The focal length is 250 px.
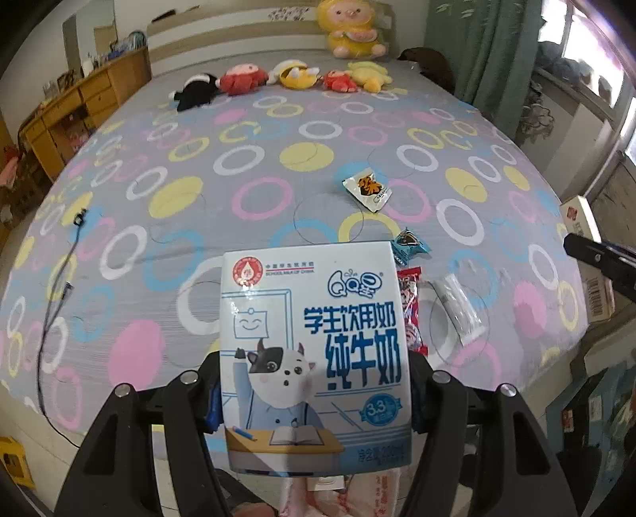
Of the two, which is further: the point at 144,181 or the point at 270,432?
the point at 144,181

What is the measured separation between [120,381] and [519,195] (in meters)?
0.88

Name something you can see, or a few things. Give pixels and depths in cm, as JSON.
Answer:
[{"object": "milk carton", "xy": [314, 350], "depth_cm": 7.4}, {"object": "bed", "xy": [167, 247], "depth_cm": 32.7}]

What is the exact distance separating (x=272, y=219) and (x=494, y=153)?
2.337 feet

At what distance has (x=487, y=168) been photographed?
19.41 inches

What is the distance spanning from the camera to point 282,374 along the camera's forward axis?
71mm

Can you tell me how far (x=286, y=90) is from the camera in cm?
69.3

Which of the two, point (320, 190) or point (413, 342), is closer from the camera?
point (413, 342)

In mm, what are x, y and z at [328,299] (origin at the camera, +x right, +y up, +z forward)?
(4, -10, 79)

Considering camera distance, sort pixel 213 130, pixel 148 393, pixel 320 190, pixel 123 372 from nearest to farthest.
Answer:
pixel 148 393 < pixel 123 372 < pixel 320 190 < pixel 213 130

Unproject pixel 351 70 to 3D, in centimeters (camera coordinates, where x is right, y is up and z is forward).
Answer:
(14.4, 78.4, 73.5)

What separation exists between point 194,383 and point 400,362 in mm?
70

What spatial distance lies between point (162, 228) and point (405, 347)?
404 mm

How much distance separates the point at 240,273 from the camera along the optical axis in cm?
8.3

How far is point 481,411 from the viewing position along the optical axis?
5.7cm

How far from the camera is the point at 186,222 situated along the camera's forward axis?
0.35 metres

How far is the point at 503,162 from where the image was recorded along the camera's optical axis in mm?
529

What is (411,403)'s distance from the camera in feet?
0.23
